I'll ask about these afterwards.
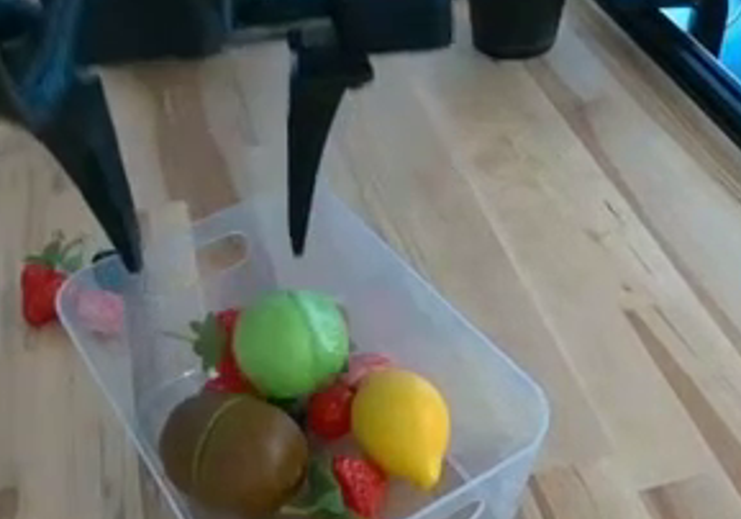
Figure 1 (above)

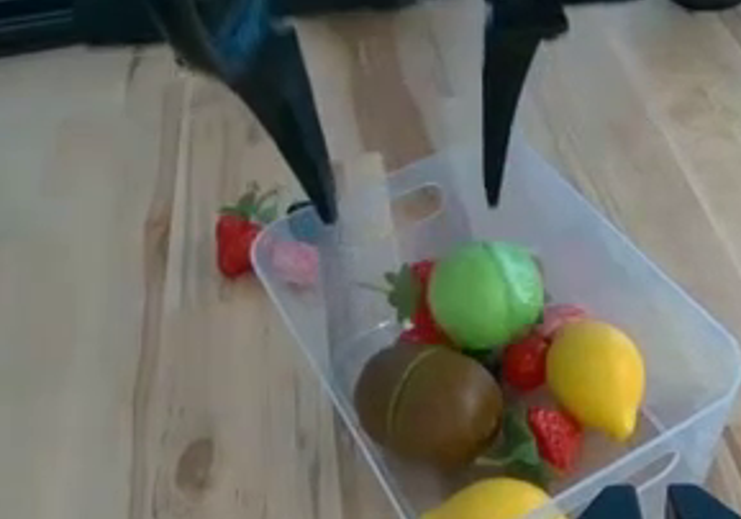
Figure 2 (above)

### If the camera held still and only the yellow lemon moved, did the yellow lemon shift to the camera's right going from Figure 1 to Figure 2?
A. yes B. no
A

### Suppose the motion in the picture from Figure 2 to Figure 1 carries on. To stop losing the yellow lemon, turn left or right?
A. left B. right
A

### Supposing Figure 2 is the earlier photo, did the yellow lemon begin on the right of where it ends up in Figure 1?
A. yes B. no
A

